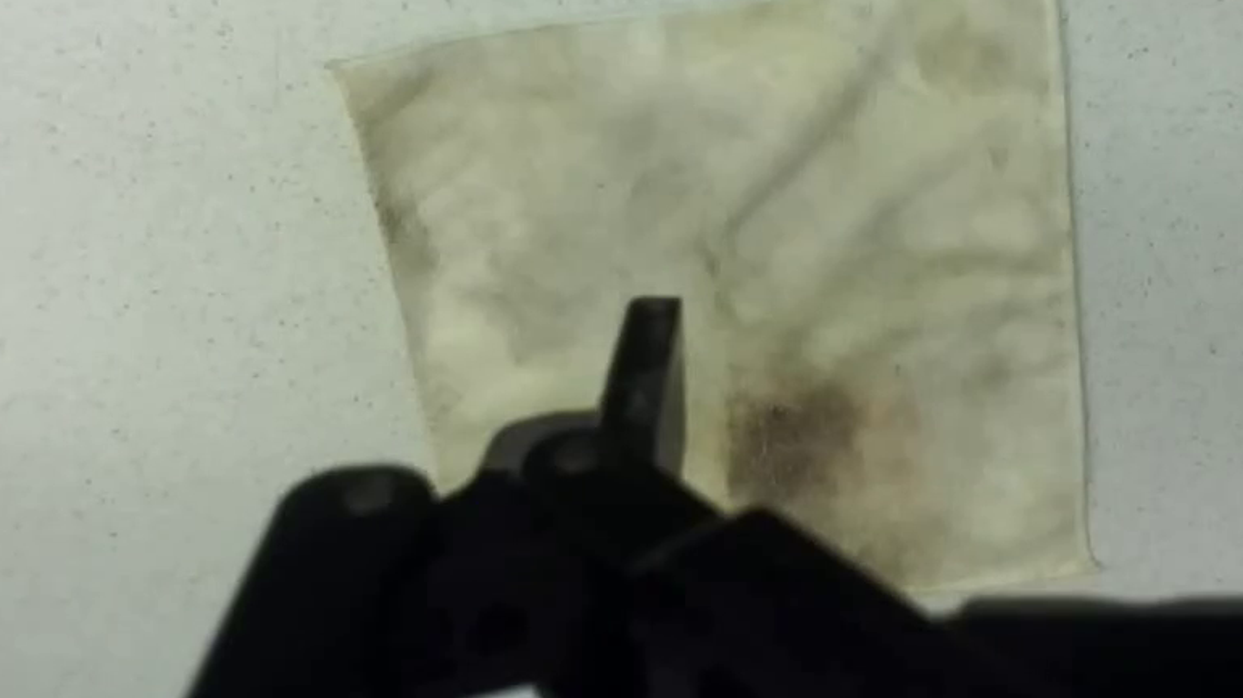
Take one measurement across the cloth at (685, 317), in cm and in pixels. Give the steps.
Physical span ≈ 28.8 cm
Opposite edges: (412, 358), (1073, 261)
Span in pixels = √((1073 − 412)² + (358 − 261)²) = 668 px
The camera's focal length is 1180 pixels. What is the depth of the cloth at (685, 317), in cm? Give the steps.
Distance = focal length × physical span / span in pixels = 1180 × 28.8 / 668 = 50.9 cm
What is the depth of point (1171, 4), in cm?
47.1
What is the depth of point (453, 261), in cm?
50.4
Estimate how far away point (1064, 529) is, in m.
0.541
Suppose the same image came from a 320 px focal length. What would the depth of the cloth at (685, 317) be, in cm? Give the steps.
Distance = focal length × physical span / span in pixels = 320 × 28.8 / 668 = 13.8 cm
